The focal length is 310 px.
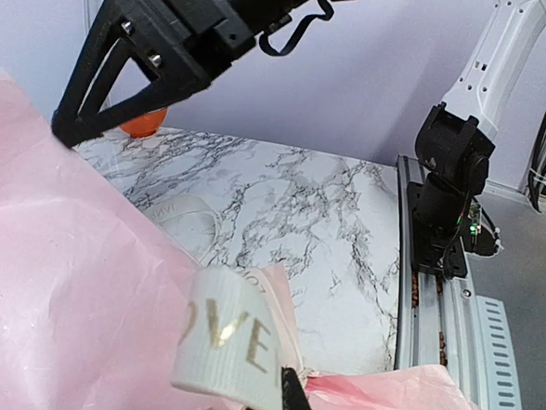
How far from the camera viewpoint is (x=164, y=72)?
12.4cm

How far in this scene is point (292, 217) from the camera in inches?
15.01

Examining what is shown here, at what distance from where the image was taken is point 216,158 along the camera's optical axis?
0.506m

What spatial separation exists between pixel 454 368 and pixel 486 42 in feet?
1.111

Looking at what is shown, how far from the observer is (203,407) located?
12.8 centimetres

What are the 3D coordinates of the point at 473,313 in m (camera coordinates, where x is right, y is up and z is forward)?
(0.205, -0.109, 0.263)

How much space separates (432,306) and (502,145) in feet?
1.334

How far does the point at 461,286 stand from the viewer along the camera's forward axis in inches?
11.56

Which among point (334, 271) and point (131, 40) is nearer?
point (131, 40)

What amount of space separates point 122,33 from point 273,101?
49.8cm

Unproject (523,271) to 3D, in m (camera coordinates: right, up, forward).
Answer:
(0.327, -0.084, 0.313)

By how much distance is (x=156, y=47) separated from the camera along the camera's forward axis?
0.119 meters

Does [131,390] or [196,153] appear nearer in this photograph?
[131,390]

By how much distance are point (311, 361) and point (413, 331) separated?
0.102 metres

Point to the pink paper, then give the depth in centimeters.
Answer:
(66,313), 11.1 centimeters

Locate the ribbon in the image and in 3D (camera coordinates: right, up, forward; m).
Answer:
[228, 345], at (-0.009, -0.027, 0.056)

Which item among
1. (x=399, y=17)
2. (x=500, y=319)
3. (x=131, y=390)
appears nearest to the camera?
(x=131, y=390)

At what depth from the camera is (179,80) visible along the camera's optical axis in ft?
0.414

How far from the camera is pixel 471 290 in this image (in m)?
0.289
